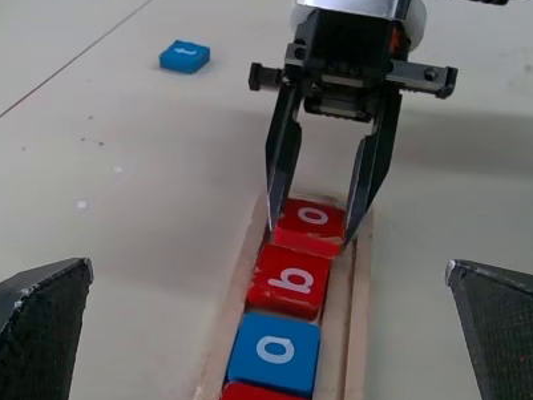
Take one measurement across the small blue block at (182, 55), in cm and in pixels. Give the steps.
True size: about 3.3 cm
Endpoints: (163, 52), (207, 61)
Apparent size = sqrt((207 - 163)^2 + (61 - 52)^2) = 45 px
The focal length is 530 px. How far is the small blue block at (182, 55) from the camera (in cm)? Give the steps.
Depth = focal length * true size / apparent size = 530 * 3.3 / 45 = 38.9 cm
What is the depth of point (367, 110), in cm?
24.5
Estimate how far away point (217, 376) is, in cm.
19.1
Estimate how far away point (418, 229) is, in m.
0.260
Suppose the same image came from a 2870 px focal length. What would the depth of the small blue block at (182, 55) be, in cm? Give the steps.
Depth = focal length * true size / apparent size = 2870 * 3.3 / 45 = 210.5 cm
